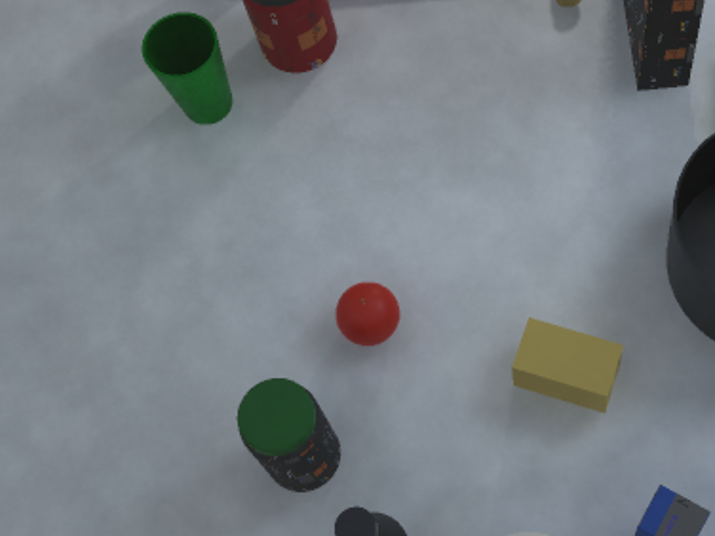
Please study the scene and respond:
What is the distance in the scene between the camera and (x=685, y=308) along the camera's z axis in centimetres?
122.4

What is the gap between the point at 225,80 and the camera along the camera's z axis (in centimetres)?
133.5

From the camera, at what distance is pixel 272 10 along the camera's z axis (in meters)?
1.278

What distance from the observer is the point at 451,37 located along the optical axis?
1.382 metres

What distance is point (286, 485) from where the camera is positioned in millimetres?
1202

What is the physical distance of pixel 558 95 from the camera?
1340 mm

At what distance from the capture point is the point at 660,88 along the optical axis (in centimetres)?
132.6

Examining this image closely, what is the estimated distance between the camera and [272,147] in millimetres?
1360
